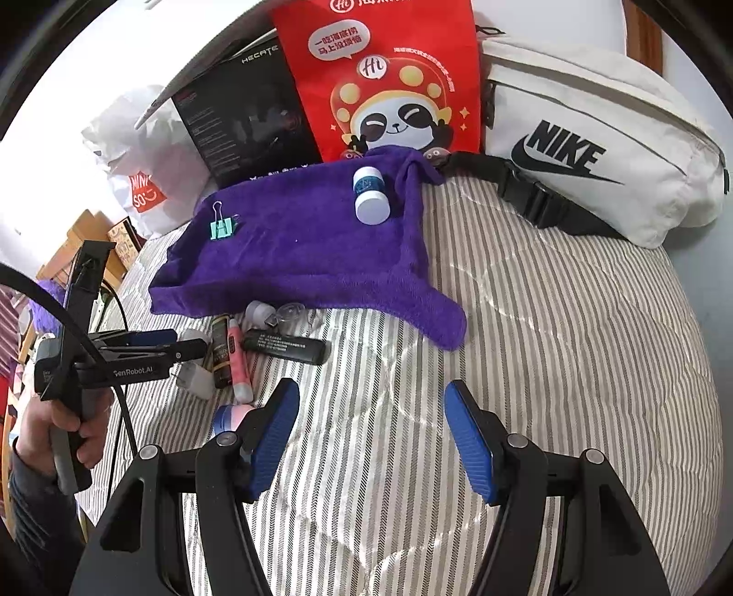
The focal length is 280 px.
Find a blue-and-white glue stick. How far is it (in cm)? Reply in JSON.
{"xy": [372, 203], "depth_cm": 27.0}
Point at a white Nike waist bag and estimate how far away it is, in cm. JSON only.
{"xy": [566, 121], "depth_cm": 19.1}
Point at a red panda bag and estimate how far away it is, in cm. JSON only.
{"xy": [383, 73], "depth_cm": 24.5}
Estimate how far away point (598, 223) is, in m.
0.222
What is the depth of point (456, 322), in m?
0.194
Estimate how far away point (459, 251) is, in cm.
25.6
